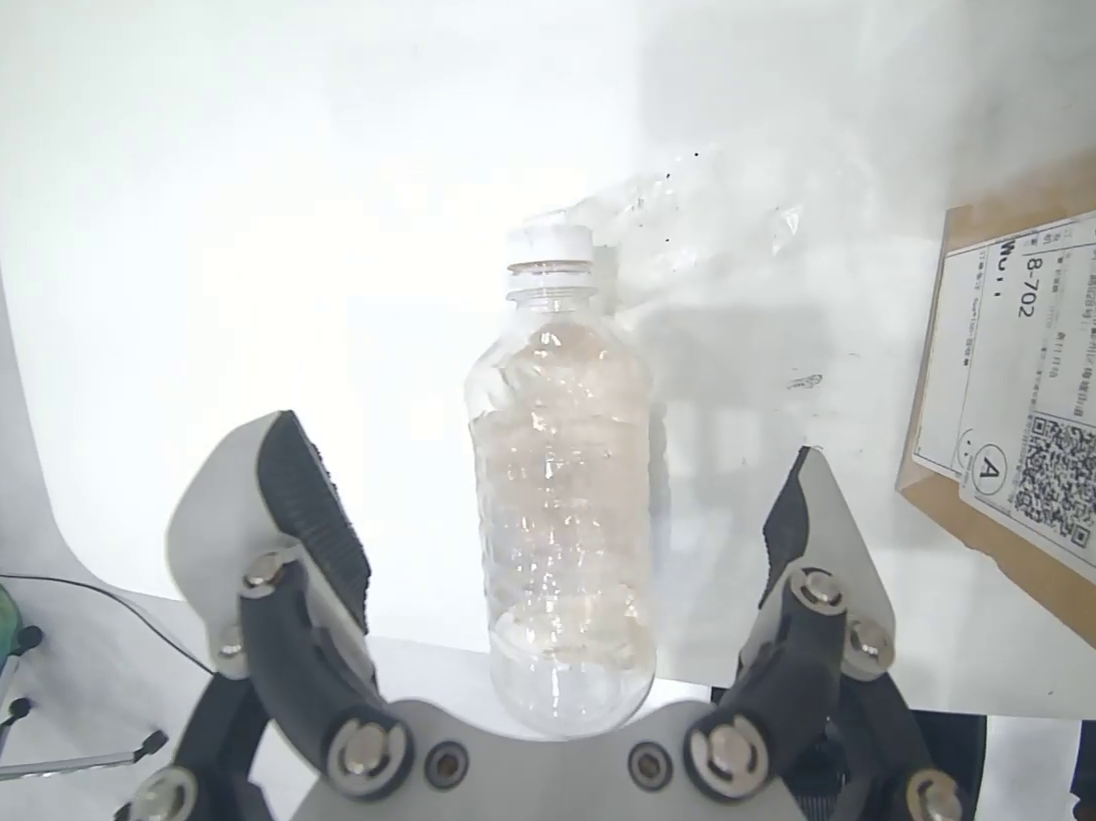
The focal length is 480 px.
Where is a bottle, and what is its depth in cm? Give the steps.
Position in the image: (560, 392)
Opposite edges: (477, 482), (648, 479)
Apparent span = sqrt((648 - 477)^2 + (482 - 479)^2) = 171 px
Physical span ≈ 6.4 cm
Distance from the camera = focal length * physical span / apparent span = 480 * 6.4 / 171 = 18.0 cm
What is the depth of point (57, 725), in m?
1.315
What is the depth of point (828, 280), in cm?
17.6
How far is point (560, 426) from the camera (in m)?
0.173
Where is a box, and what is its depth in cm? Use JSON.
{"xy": [960, 510], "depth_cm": 14.3}
